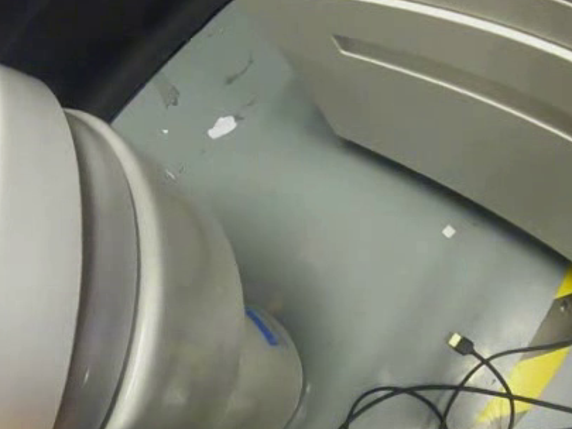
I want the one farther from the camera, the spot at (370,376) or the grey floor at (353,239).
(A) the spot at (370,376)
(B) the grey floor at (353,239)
(B)
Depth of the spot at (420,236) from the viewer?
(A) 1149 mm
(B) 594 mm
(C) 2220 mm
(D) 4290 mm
(B)
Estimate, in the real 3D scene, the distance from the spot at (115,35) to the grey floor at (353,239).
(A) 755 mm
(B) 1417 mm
(A)
